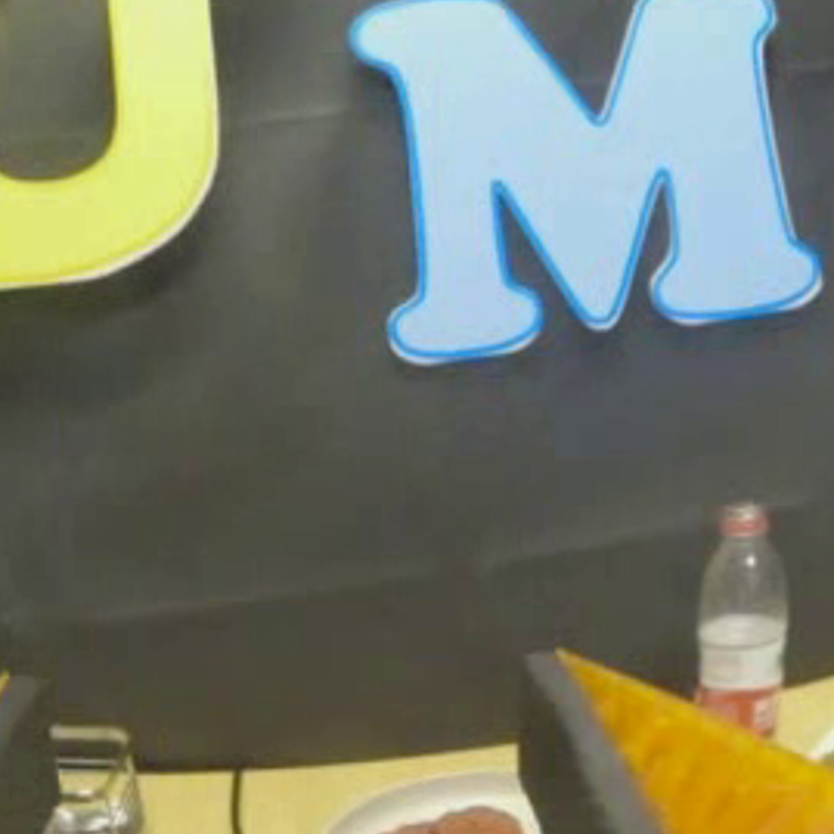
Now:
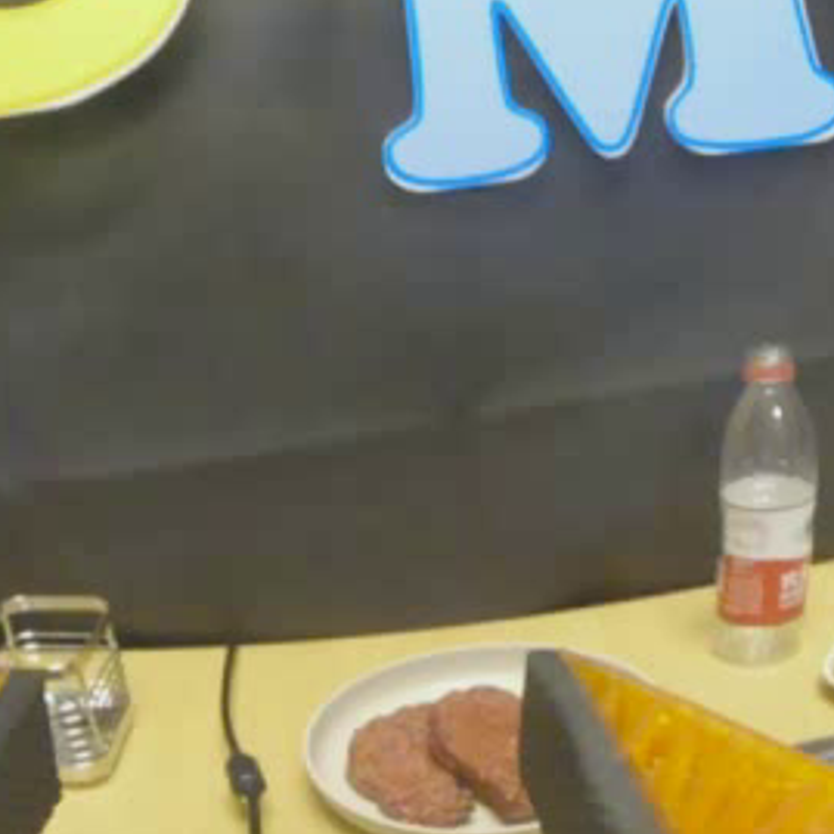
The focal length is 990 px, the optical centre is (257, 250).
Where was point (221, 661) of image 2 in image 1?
[231, 784]
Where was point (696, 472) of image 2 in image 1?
[675, 615]
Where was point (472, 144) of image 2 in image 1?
[472, 320]
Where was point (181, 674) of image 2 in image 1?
[194, 795]
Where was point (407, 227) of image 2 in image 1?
[410, 395]
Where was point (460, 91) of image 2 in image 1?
[462, 269]
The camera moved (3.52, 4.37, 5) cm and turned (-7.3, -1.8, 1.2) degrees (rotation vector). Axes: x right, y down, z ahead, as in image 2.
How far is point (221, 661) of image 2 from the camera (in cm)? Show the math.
In image 1: (231, 784)
Lens distortion: too large to triangulate
Estimated depth ≈ 68.8 cm
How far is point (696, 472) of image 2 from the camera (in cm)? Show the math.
In image 1: (675, 615)
Lens distortion: too large to triangulate
Estimated depth ≈ 69.8 cm
